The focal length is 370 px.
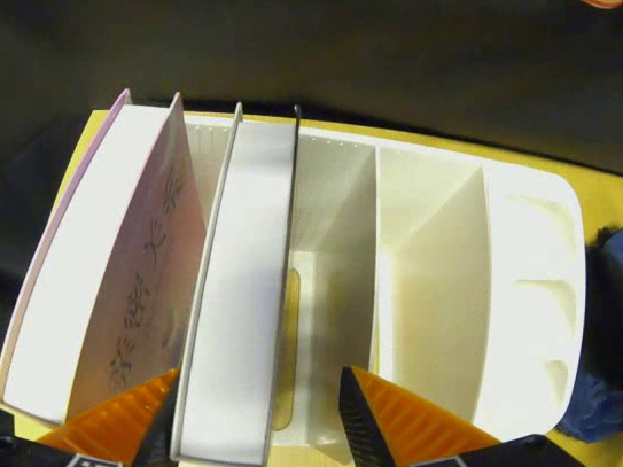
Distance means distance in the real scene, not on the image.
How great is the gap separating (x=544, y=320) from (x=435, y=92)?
28.0cm

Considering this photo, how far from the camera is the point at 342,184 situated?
267 mm

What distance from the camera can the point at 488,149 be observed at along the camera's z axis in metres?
0.483

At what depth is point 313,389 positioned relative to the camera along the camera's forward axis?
318 millimetres

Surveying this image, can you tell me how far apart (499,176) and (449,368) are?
164mm

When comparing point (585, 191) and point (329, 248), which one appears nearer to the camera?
point (329, 248)

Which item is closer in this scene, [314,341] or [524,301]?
[524,301]

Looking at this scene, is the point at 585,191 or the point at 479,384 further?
the point at 585,191

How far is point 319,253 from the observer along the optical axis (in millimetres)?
367

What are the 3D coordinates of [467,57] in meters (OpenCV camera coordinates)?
(0.156, -0.190, 0.296)

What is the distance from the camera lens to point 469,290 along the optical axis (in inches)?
9.73

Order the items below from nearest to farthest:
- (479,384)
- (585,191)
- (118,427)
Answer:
1. (118,427)
2. (479,384)
3. (585,191)

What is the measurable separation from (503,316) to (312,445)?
0.724 ft

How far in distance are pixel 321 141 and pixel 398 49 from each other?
15.9cm

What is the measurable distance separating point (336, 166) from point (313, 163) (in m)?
0.016

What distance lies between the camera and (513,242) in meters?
0.236

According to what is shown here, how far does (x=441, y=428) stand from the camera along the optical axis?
0.092 metres

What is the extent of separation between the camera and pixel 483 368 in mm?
204

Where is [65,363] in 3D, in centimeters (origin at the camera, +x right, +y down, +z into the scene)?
(-7.4, 4.6, 8.8)

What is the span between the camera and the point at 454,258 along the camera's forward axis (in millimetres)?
276

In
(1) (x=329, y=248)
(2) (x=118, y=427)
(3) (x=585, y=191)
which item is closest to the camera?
(2) (x=118, y=427)

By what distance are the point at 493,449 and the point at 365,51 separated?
1.088 ft

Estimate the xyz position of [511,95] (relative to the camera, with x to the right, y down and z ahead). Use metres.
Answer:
(0.237, -0.177, 0.354)
